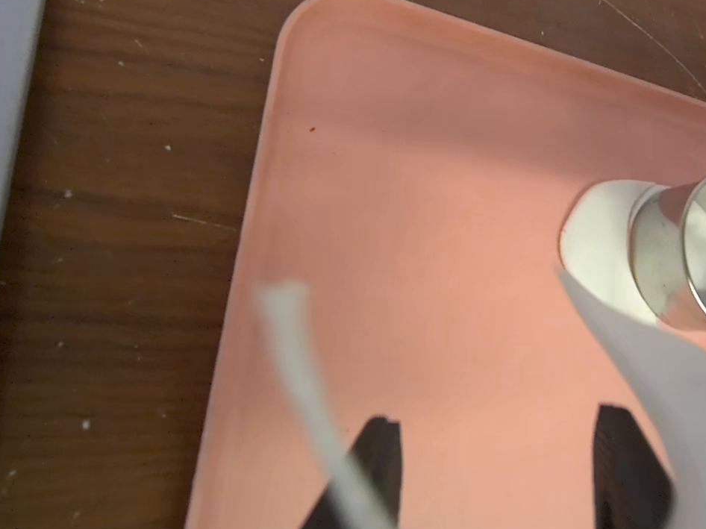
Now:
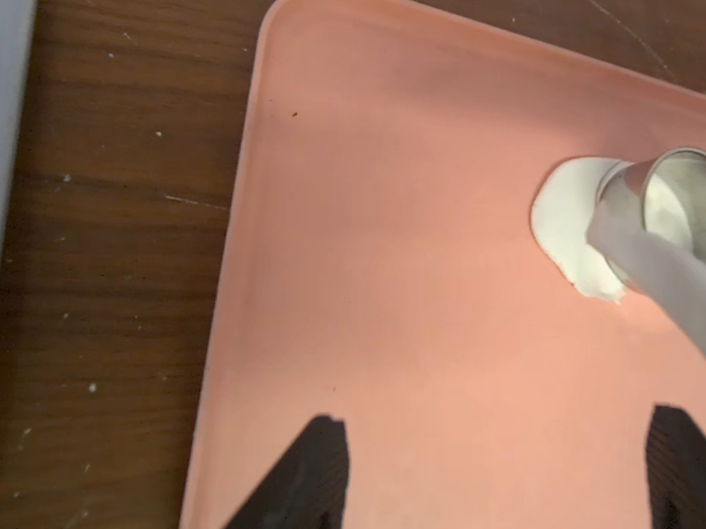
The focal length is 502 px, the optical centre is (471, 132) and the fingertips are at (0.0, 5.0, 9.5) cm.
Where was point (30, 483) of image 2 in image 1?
out of view
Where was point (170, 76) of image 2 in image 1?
[182, 86]
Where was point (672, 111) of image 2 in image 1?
out of view
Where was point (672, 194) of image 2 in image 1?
out of view
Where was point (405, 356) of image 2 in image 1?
[425, 395]
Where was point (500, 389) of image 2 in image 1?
[526, 431]
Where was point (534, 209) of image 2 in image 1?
[563, 235]
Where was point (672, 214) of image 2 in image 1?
out of view
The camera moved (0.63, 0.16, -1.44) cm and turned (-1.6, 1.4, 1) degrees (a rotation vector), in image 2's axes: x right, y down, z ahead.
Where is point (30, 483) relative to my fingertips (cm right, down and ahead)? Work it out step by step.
Match in image 1: out of view, so can't triangulate
Depth ≈ 14.2 cm
Right of the camera ≈ -12.6 cm
Down from the camera ≈ 9.3 cm
Offset = (right, down, depth) - fingertips = (-12.6, 9.3, 14.2) - (0.0, 5.0, 9.5) = (-12.6, 4.3, 4.7) cm
Is that point where the fingertips would close? no
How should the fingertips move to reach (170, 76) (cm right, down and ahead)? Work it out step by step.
Match in image 1: (182, 86)
Lens distortion: small
With the camera's turn undone = (182, 86) rotated by (1.6, -1.4, -1) degrees = (164, 76)
Disparity in x = 164 - 170 = -6 px, too small to triangulate
Depth ≈ 18.8 cm
Right of the camera = (x - centre x) * depth / focal length = (170 - 471) * 18.8 / 502 = -11.3 cm
Down from the camera = (y - centre y) * depth / focal length = (76 - 132) * 18.8 / 502 = -2.1 cm
Offset = (right, down, depth) - fingertips = (-11.3, -2.1, 18.8) - (0.0, 5.0, 9.5) = (-11.3, -7.1, 9.3) cm
Is that point where the fingertips would close? no
